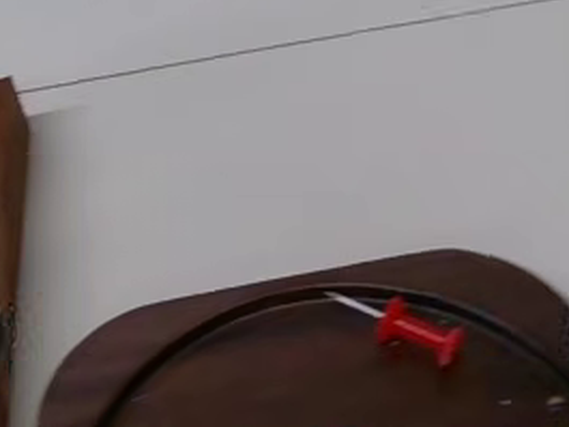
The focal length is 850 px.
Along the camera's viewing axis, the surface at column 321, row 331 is 6 inches out.
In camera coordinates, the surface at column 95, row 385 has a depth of 5 inches.
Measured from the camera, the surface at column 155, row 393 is 6 inches away.
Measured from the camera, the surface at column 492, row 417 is 5 inches away.
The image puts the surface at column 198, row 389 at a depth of 6 inches.
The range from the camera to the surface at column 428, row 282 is 6 inches.
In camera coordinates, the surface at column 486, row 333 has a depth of 6 inches.
